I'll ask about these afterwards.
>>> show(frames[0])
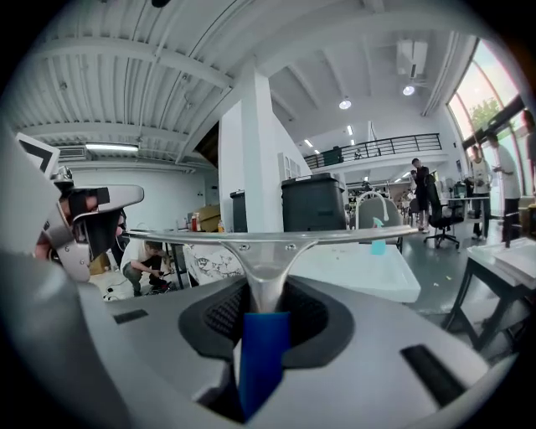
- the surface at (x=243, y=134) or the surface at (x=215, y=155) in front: the surface at (x=243, y=134)
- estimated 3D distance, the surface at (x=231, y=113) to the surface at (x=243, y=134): 3.9 feet
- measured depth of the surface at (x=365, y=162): 13.8 feet
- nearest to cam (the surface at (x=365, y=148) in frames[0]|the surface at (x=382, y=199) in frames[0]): the surface at (x=382, y=199) in frames[0]
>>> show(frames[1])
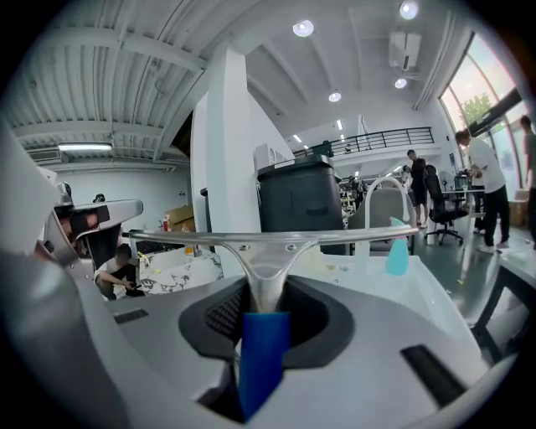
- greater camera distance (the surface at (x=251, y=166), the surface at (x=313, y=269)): the surface at (x=251, y=166)
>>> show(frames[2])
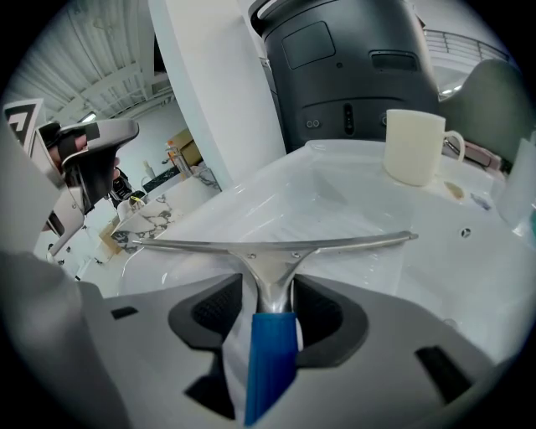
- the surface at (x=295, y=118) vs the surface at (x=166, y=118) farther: the surface at (x=166, y=118)
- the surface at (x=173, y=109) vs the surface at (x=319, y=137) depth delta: 5.6 feet
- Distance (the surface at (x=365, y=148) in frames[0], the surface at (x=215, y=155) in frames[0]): 19.6 feet
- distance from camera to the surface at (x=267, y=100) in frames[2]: 1.0 feet
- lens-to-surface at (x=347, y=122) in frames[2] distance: 0.9 feet
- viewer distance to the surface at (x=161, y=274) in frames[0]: 4.3 feet
